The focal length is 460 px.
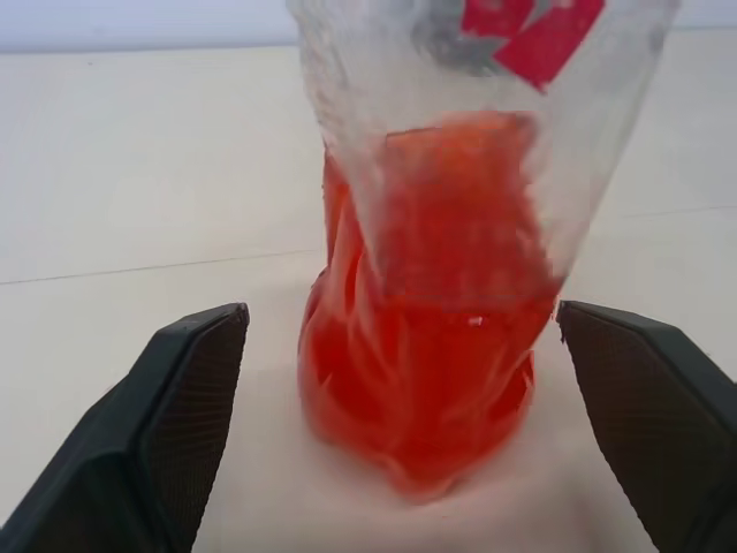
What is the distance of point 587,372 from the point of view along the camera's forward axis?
0.09m

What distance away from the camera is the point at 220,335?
85 mm

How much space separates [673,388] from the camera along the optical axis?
0.07m

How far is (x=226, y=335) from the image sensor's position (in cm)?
8.8

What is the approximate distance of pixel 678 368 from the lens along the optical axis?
6.6 centimetres

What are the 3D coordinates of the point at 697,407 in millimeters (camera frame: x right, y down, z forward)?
(44, 17, 61)

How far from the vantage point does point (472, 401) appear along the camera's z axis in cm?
8.6

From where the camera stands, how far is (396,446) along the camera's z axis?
92 mm

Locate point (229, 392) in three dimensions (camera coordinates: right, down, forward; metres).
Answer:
(-0.027, 0.022, 0.089)

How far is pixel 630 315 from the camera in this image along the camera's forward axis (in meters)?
0.09

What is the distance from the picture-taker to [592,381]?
3.50 inches

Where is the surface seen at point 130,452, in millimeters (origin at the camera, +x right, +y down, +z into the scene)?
(-30, 22, 56)

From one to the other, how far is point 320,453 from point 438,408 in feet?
0.14
